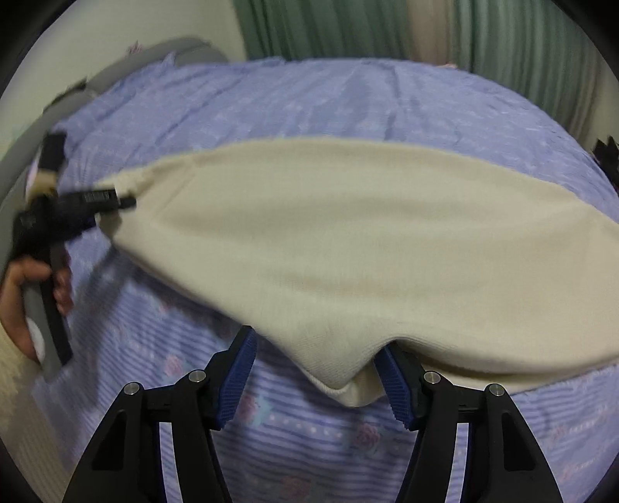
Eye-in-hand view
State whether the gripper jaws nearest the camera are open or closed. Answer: Open
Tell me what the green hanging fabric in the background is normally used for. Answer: It looks like a curtain, which is normally used to cover a window and block light.
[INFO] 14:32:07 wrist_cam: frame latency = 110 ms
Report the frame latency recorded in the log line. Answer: The frame latency recorded is 110 ms.
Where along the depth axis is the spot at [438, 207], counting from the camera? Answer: Along the camera's viewing axis, the spot at [438, 207] is 186 millimeters out.
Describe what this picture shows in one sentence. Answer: A piece of cream-colored fabric lies across a bed with a purple patterned sheet, with black gripper jaws with blue tips in front of it and a hand holding another black device at the left.
